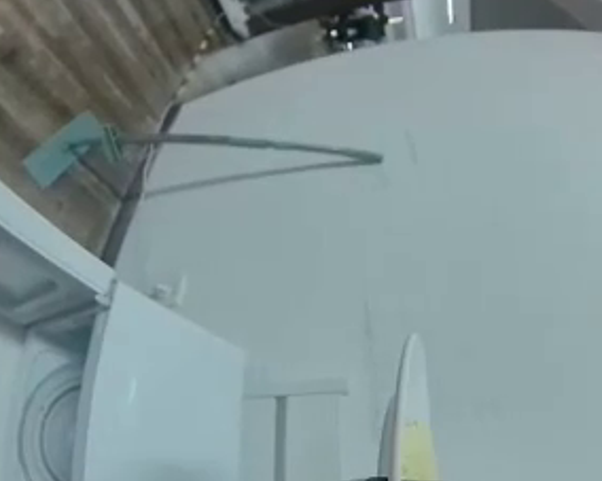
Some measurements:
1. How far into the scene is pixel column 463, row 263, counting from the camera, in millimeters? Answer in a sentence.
From the lens, pixel column 463, row 263 is about 558 mm away.
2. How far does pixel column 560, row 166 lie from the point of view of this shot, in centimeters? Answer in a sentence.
Pixel column 560, row 166 sits 61.1 cm from the camera.
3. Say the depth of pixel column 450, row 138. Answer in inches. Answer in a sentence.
Measured from the camera, pixel column 450, row 138 is 30.5 in away.
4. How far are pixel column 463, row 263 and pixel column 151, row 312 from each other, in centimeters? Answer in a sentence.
Taking depth into account, pixel column 463, row 263 and pixel column 151, row 312 are 52.0 cm apart.
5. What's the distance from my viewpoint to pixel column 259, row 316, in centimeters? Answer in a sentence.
Along the camera's viewing axis, pixel column 259, row 316 is 66.2 cm out.
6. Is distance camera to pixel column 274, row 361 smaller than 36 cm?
No
